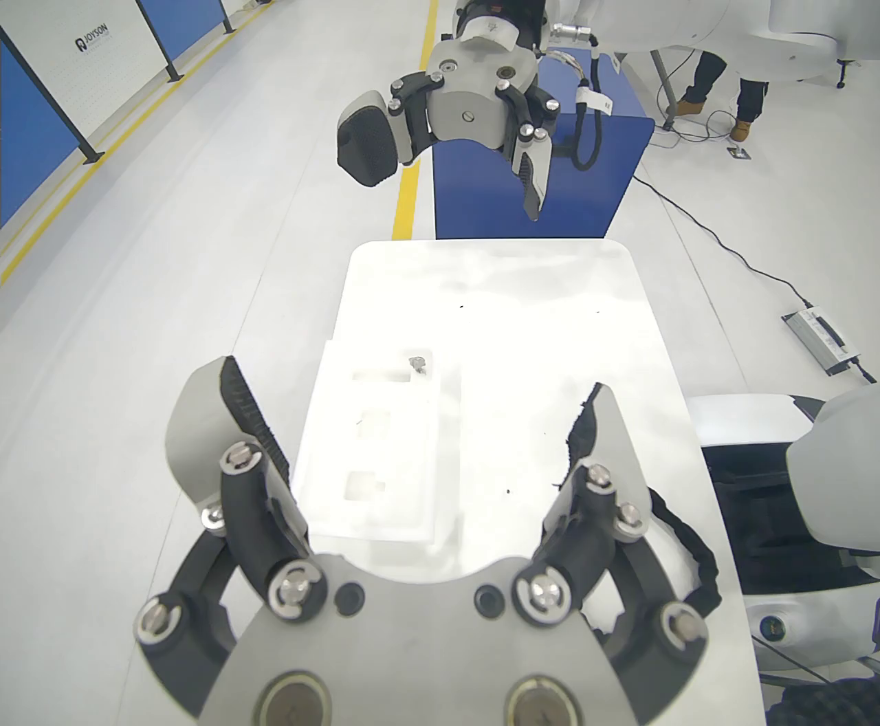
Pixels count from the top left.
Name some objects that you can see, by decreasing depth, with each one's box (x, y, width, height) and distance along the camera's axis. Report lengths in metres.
brown shoe: [675, 98, 30, 18]; 2.008 m
brown shoe: [729, 118, 22, 25]; 1.859 m
small metal part: [220, 442, 42, 33]; 0.084 m
small metal part: [200, 501, 26, 36]; 0.078 m
small metal part: [134, 597, 48, 49]; 0.060 m
small metal part: [474, 584, 31, 35]; 0.059 m
small metal part: [334, 582, 31, 35]; 0.058 m
small metal part: [660, 602, 48, 50]; 0.058 m
small metal part: [268, 560, 54, 60]; 0.057 m
small metal part: [515, 566, 56, 59]; 0.056 m
small metal part: [254, 672, 77, 54]; 0.047 m
small metal part: [505, 676, 76, 50]; 0.046 m

